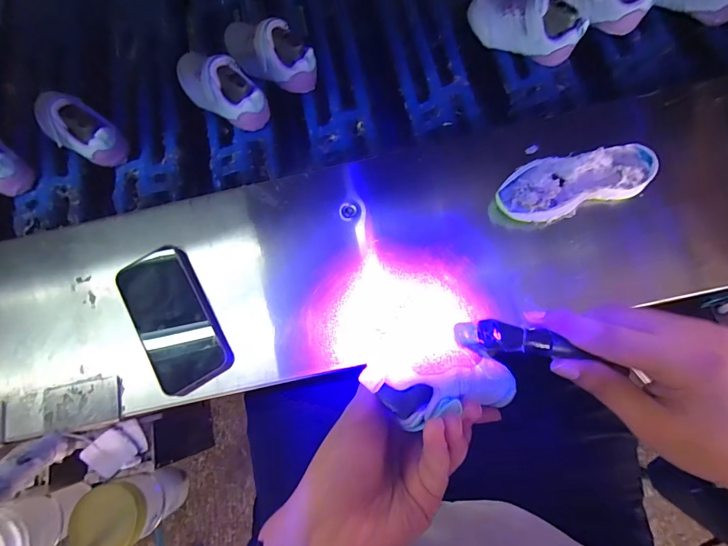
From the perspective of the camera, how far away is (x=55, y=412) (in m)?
0.421

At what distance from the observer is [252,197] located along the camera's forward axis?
0.460 metres

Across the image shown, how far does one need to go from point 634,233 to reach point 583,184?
0.251 metres

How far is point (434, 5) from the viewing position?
0.562 meters

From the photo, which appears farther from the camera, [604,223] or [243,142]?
[604,223]

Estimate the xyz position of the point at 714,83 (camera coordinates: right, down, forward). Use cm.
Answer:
(45.6, -24.6, 48.6)

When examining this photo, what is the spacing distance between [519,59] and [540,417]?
484 millimetres

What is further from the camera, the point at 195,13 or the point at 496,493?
the point at 195,13

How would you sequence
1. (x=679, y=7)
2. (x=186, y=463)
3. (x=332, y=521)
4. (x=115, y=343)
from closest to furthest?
(x=332, y=521) < (x=115, y=343) < (x=679, y=7) < (x=186, y=463)

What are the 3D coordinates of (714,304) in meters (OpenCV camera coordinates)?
(0.416, 0.037, 0.444)

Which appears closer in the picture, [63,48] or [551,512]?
[551,512]

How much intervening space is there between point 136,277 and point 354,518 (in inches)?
14.47

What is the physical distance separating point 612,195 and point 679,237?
0.259m

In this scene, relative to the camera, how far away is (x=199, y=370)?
0.405 m

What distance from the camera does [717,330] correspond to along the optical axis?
20.5 centimetres

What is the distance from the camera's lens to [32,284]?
45.9 centimetres

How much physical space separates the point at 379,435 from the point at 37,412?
0.424 m

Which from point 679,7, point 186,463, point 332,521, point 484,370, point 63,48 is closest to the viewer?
point 332,521

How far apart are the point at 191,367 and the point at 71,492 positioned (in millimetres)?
318

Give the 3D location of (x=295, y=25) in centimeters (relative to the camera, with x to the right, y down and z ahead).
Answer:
(-10.3, -37.6, 56.7)

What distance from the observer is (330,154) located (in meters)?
0.505

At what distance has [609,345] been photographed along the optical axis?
8.29 inches

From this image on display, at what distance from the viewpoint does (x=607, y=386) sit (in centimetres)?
22.5
